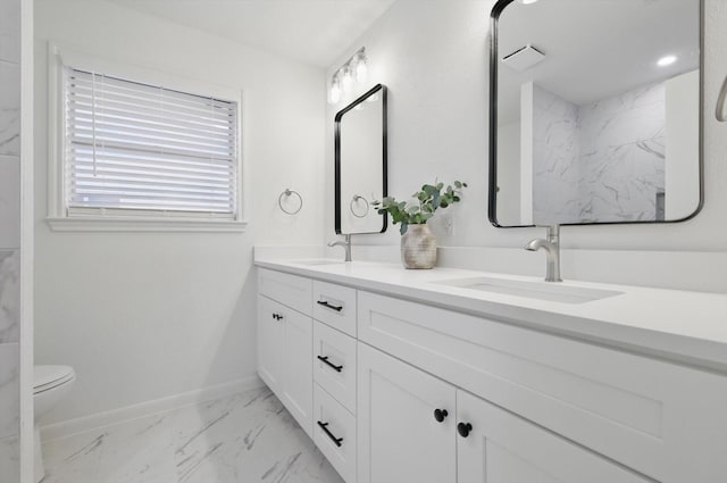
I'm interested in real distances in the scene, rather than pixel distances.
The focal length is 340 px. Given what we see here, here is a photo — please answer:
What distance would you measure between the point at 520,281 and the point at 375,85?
155 cm

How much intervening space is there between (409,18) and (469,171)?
0.99 m

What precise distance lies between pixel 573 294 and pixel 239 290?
6.44 feet

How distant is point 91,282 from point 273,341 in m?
1.05

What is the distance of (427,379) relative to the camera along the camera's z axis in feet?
2.94

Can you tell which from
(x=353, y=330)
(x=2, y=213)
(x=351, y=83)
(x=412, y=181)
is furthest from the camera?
(x=351, y=83)

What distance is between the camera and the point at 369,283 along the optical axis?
112 centimetres

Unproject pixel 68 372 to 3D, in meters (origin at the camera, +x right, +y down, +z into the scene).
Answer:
(-1.37, 0.61, 1.57)

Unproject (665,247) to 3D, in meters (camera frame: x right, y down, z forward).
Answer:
(0.86, 0.02, 0.96)

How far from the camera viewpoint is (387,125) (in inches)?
79.9

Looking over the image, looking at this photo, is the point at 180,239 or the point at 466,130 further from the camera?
the point at 180,239

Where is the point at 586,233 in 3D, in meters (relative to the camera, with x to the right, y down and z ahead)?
(0.75, -0.03, 1.13)

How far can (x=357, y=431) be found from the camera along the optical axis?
119cm

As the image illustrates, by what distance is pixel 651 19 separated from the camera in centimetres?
99

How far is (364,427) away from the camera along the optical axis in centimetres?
115

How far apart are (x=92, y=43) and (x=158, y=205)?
36.7 inches

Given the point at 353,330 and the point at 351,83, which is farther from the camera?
the point at 351,83

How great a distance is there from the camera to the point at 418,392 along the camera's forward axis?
0.92 meters

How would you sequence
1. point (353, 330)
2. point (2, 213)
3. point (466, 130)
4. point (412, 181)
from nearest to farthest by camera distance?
1. point (2, 213)
2. point (353, 330)
3. point (466, 130)
4. point (412, 181)

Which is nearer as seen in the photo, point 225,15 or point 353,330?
point 353,330

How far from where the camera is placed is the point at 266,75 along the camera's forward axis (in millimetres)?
2404

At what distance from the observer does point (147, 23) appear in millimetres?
2014

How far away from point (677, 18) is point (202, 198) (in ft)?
7.66
